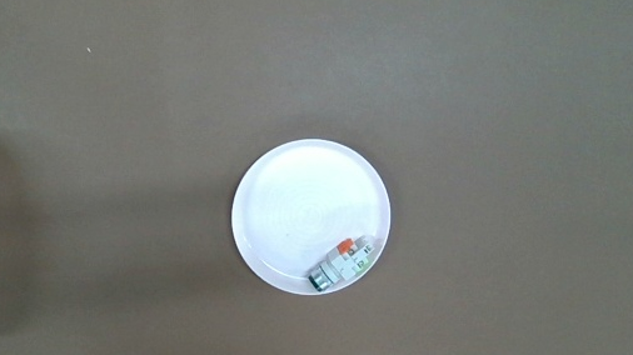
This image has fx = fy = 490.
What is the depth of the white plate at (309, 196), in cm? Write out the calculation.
Actual size ≈ 18.4 cm
Edges: (232, 217), (389, 217)
Apparent size = 389 - 232 = 157 px
Depth = focal length · actual size / apparent size = 490 · 18.4 / 157 = 57.4 cm
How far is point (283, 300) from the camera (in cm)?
60.1
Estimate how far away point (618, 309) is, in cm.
59.6
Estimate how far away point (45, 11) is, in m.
0.541
